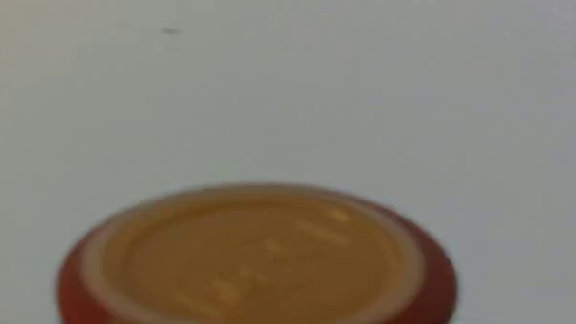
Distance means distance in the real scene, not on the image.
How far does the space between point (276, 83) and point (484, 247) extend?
0.398ft

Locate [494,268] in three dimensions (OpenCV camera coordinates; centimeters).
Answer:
(9.5, 5.0, 40.6)

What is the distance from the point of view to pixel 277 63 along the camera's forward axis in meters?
0.387

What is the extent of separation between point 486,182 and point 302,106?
0.287 ft

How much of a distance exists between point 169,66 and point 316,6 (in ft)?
0.245

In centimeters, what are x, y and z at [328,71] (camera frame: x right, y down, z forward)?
(1.7, -3.9, 38.3)

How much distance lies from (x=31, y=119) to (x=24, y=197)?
0.048m

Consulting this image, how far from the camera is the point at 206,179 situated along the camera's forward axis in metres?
0.421

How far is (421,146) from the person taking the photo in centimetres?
38.8

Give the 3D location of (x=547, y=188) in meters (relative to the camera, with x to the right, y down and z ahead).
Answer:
(0.112, 0.012, 0.384)

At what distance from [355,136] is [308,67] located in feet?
0.124

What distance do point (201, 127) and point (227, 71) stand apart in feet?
0.105

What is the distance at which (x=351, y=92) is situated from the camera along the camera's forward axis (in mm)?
385

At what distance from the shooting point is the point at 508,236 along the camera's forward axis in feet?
1.303

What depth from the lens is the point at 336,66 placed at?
1.249ft

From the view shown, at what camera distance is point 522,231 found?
1.295 feet

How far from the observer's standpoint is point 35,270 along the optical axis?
475 millimetres

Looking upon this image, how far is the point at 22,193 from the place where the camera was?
1.485 feet
